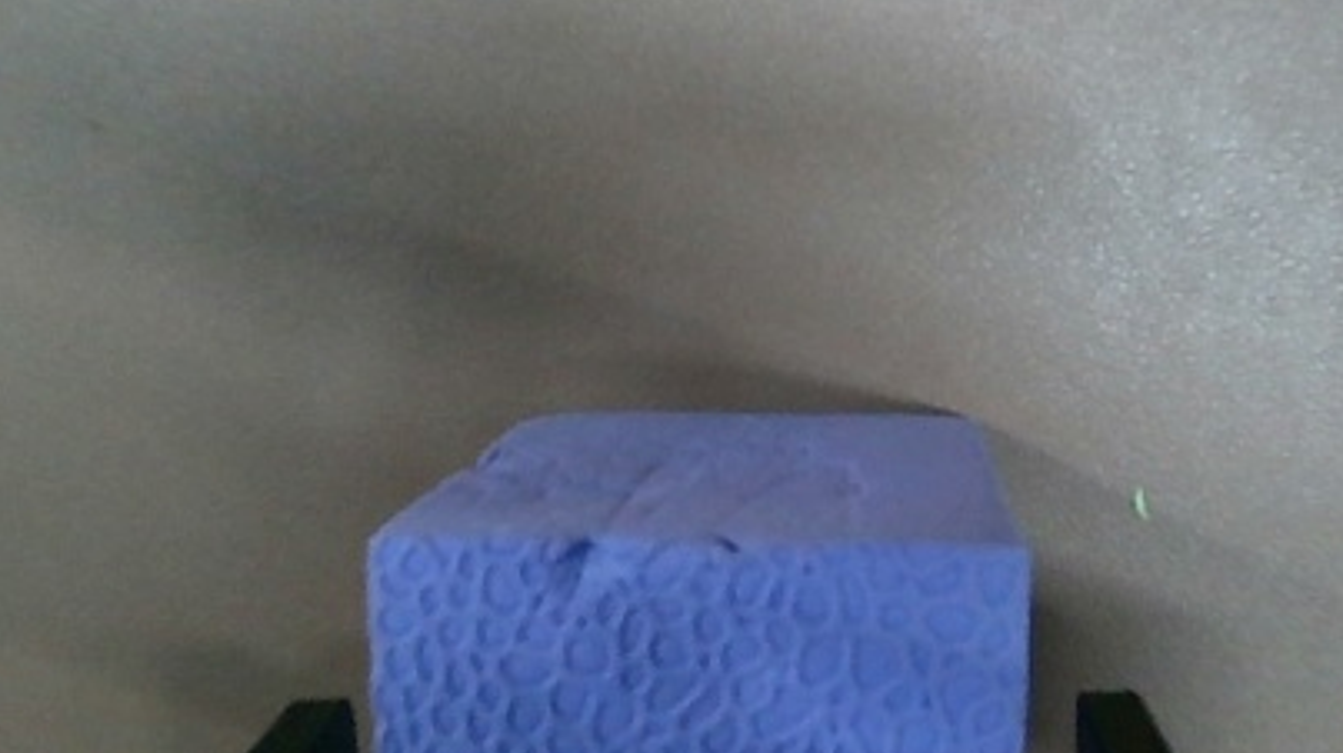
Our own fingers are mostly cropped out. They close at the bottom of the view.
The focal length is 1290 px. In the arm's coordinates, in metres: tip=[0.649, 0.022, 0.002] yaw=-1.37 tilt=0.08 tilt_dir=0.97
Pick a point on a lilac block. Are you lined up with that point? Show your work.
Lilac block: at (704, 658)
Where the gripper would land: (719, 718)
Offset right in the picture ≈ 0.006 m
Offset up in the picture ≈ 0.027 m
Picture right, in the arm's axes = (cos(yaw), sin(yaw)) = (cos(-1.37), sin(-1.37)) = (0.199, -0.980)
Picture up, in the arm's axes = (-sin(yaw), cos(yaw)) = (0.980, 0.199)
Move = offset right × picture right + offset up × picture up = 0.006 × (0.199, -0.980) + 0.027 × (0.980, 0.199) = (0.028, -0.001) m
Goal = tip + move = (0.649, 0.022) + (0.028, -0.001) = (0.677, 0.021) m
Distance to move = √(0.028² + (-0.001)²) = 0.028 m
Lined up (within 0.02 m)? 0.028 ≥ 0.02, so no
